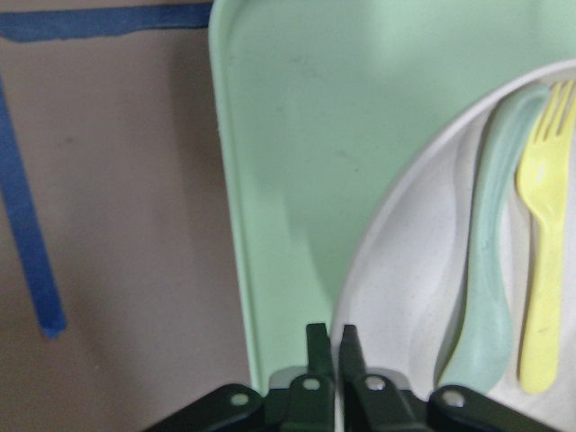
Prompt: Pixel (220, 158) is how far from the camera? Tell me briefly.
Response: Depth: 0.201 metres.

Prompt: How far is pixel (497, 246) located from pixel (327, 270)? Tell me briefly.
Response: Straight line: 0.085 metres.

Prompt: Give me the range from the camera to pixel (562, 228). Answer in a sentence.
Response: It's 0.212 metres away.

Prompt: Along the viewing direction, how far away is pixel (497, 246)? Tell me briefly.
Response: Approximately 0.206 metres.

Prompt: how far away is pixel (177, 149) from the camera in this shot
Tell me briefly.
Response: 0.195 metres from the camera.

